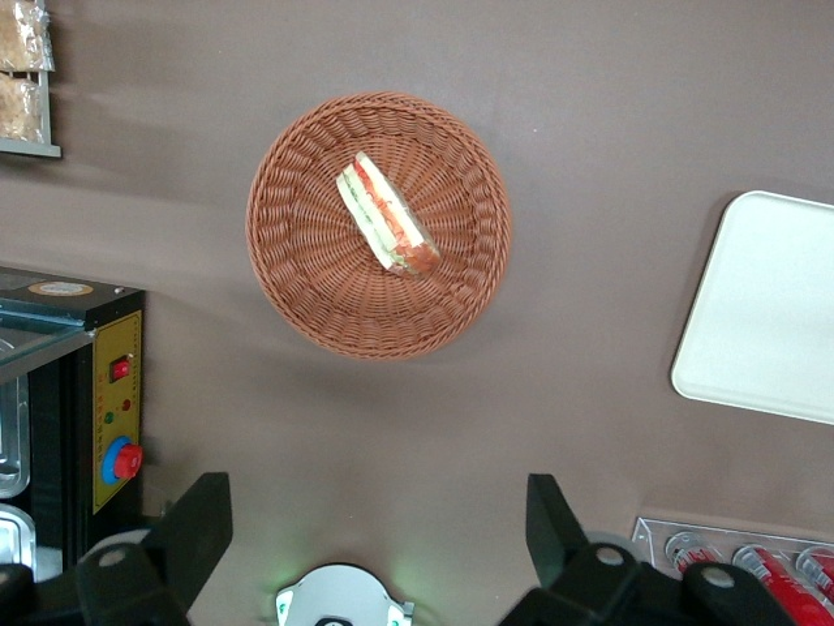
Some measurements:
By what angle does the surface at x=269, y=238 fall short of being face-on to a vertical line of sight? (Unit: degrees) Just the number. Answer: 60
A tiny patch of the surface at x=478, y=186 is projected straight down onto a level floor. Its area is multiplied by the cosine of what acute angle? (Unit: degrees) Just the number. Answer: 61
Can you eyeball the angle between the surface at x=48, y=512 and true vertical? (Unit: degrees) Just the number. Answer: 84
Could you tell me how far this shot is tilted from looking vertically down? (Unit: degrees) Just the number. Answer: 14
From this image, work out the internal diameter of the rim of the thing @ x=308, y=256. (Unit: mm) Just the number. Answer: 272
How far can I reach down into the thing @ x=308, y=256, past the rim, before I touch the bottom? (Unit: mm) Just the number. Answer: 45
